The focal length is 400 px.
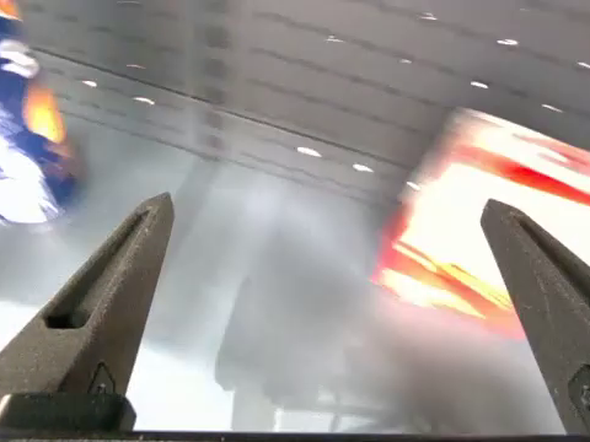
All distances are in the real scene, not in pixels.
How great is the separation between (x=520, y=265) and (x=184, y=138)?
30.9cm

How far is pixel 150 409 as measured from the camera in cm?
23.5

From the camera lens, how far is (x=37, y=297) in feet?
0.883

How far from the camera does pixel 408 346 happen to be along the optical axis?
28.5cm

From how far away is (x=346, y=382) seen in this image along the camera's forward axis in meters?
0.261

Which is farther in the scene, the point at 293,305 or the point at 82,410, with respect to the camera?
the point at 293,305

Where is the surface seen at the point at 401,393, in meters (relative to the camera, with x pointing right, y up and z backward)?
(0.071, -0.115, -0.263)

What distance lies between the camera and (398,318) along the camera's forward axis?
0.975ft

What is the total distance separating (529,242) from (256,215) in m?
0.247

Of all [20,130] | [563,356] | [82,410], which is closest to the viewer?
[82,410]

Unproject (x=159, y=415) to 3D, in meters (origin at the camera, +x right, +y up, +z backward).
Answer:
(-0.078, -0.113, -0.232)

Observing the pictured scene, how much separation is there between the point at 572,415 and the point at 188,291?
24.0cm

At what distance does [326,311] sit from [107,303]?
22.3cm

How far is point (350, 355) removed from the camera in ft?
0.895

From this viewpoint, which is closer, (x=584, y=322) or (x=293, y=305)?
(x=584, y=322)

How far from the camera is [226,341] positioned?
0.264 m

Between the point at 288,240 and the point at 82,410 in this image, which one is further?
the point at 288,240

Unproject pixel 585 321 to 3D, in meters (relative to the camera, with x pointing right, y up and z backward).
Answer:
(0.057, -0.020, -0.076)

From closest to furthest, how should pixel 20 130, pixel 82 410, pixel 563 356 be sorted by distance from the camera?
pixel 82 410 → pixel 563 356 → pixel 20 130

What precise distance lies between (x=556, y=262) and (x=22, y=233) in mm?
329

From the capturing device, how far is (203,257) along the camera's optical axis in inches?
11.78

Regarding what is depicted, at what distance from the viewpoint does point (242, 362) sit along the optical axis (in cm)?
25.8
